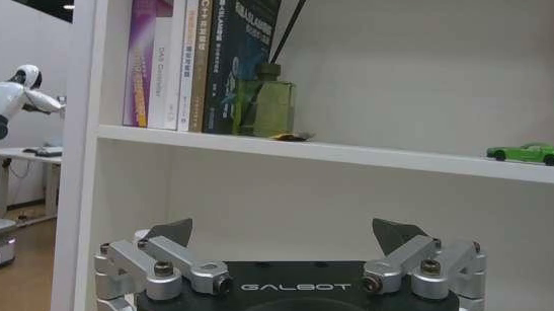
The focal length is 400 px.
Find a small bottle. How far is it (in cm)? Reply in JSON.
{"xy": [264, 106], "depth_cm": 61.8}
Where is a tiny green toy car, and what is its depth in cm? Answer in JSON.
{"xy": [532, 152], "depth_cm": 44.3}
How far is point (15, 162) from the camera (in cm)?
385.2
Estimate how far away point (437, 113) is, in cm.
67.2
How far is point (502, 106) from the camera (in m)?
0.648
